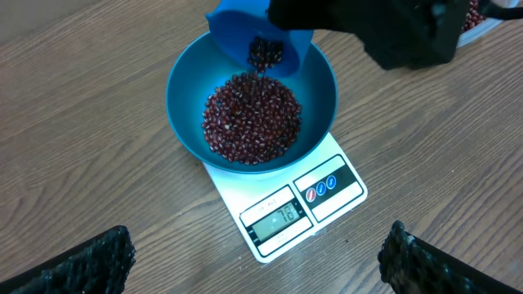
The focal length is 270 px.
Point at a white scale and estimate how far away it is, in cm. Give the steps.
Position in the image: (283, 202)
Edges: (232, 215), (344, 153)
Size in the image = sqrt((344 - 232)^2 + (215 - 153)^2) = 128 px
Actual size ≈ 15.3 cm
Depth = focal length * actual size / size in the image = 270 * 15.3 / 128 = 32.3 cm
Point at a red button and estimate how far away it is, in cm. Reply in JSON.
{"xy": [311, 192], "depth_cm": 31.0}
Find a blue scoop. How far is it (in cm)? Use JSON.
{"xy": [239, 20], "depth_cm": 20.9}
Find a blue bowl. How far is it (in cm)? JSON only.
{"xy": [204, 68], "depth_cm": 30.3}
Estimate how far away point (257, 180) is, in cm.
31.1
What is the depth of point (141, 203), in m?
0.325
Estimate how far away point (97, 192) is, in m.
0.330
